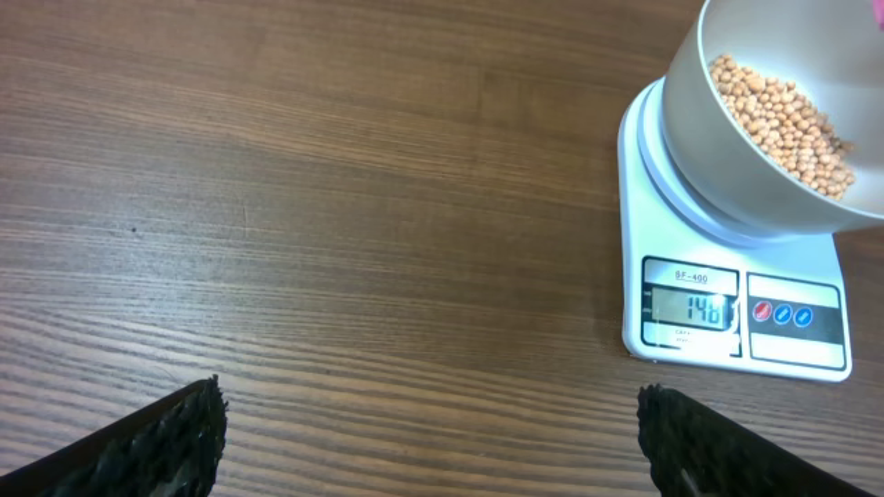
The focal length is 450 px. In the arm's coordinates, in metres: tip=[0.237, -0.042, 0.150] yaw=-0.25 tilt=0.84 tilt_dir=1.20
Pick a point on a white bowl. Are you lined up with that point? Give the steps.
White bowl: pixel (808, 40)
Where the gripper would land, going straight down: (400, 419)
Error right in the picture ≈ 0.257 m
Error up in the picture ≈ 0.238 m
Picture right, in the arm's axes = (cos(yaw), sin(yaw)) = (cos(-0.25), sin(-0.25)) = (0.969, -0.247)
Picture up, in the arm's axes = (-sin(yaw), cos(yaw)) = (0.247, 0.969)
Move = error right * picture right + error up * picture up = 0.257 * (0.969, -0.247) + 0.238 * (0.247, 0.969) = (0.308, 0.167) m
Target = tip + move = (0.237, -0.042) + (0.308, 0.167) = (0.545, 0.125) m
Length of the move = sqrt(0.308^2 + 0.167^2) = 0.350 m
Lined up (within 0.02 m)? 0.350 >= 0.02, so no
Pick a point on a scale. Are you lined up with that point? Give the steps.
Scale: pixel (735, 305)
Where the gripper would land, going straight down: (400, 419)
Error right in the picture ≈ 0.206 m
Error up in the picture ≈ 0.068 m
Picture right, in the arm's axes = (cos(yaw), sin(yaw)) = (cos(-0.25), sin(-0.25)) = (0.969, -0.247)
Picture up, in the arm's axes = (-sin(yaw), cos(yaw)) = (0.247, 0.969)
Move = error right * picture right + error up * picture up = 0.206 * (0.969, -0.247) + 0.068 * (0.247, 0.969) = (0.216, 0.015) m
Target = tip + move = (0.237, -0.042) + (0.216, 0.015) = (0.453, -0.027) m
Length of the move = sqrt(0.216^2 + 0.015^2) = 0.217 m
Lined up (within 0.02 m)? 0.217 >= 0.02, so no
